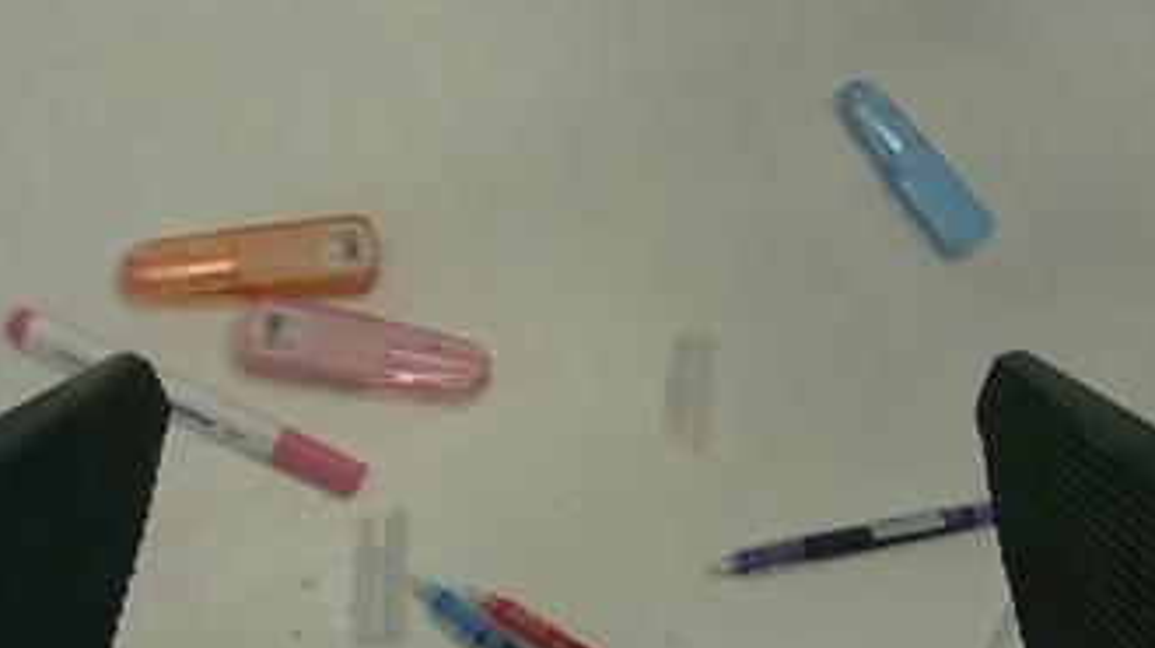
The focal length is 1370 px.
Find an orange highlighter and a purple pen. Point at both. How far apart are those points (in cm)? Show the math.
Orange highlighter: at (334, 253), depth ≈ 46.7 cm
Purple pen: at (901, 534), depth ≈ 49.9 cm
Gap across the image ≈ 22.5 cm
Depth gap = 49.9 − 46.7 = 3.2 cm
Total distance = √(gap across the image² + depth gap²) = √(22.5² + 3.2²) = 22.7 cm
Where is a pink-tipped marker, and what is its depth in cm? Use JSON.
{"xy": [36, 334], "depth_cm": 43.0}
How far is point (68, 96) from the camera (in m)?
0.474
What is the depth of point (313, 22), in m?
0.517
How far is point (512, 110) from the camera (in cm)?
52.9
